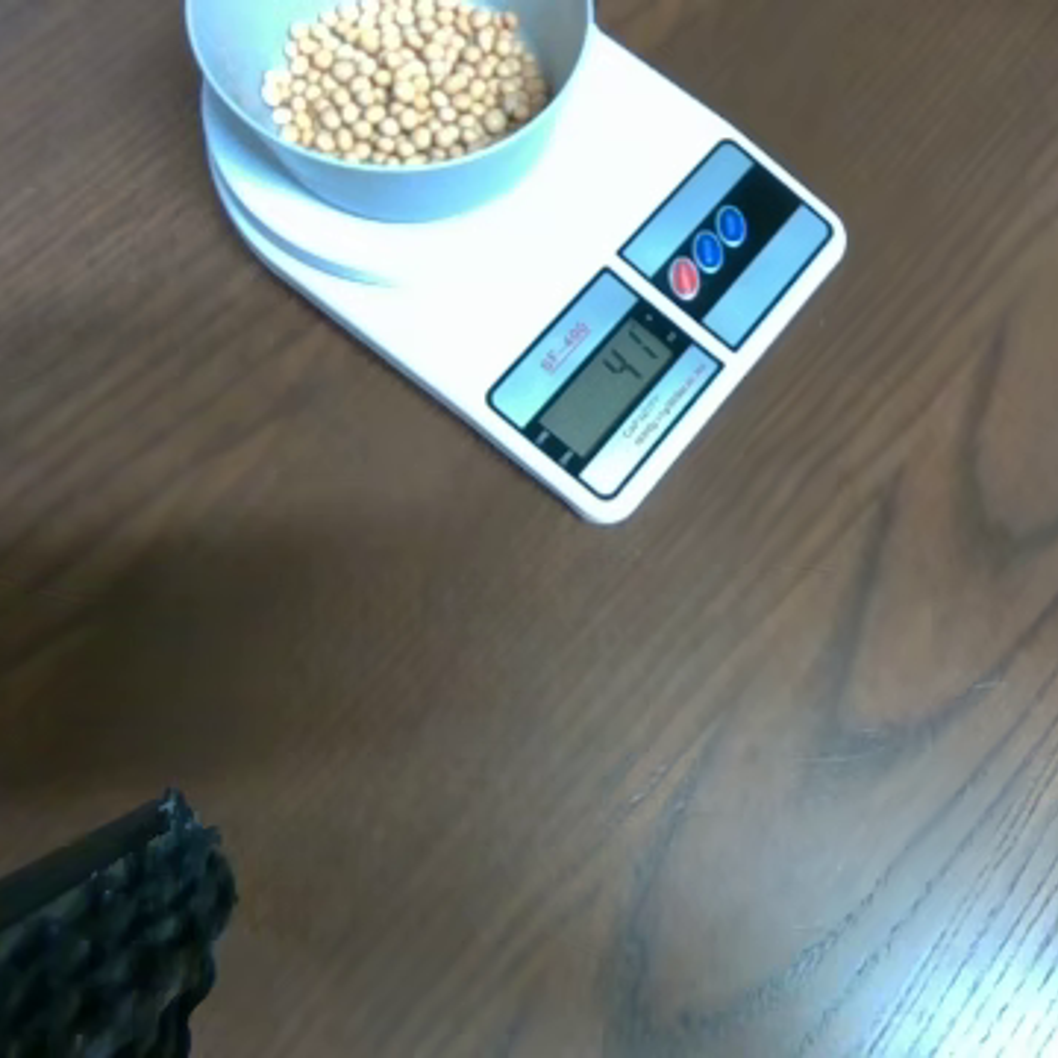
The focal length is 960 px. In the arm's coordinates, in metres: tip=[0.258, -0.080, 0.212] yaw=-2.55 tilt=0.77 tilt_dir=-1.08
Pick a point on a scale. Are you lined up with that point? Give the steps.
Scale: at (580, 307)
Where the gripper would land, going straight down: (586, 845)
Offset right in the picture ≈ -0.008 m
Offset up in the picture ≈ 0.179 m
Picture right, in the arm's axes = (cos(yaw), sin(yaw)) = (cos(-2.55), sin(-2.55)) = (-0.830, -0.558)
Picture up, in the arm's axes = (-sin(yaw), cos(yaw)) = (0.558, -0.830)
Move = offset right * picture right + offset up * picture up = -0.008 * (-0.830, -0.558) + 0.179 * (0.558, -0.830) = (0.107, -0.144) m
Target = tip + move = (0.258, -0.080) + (0.107, -0.144) = (0.365, -0.224) m
Length of the move = sqrt(0.107^2 + (-0.144)^2) = 0.179 m
Lined up (within 0.02 m)? 0.179 >= 0.02, so no
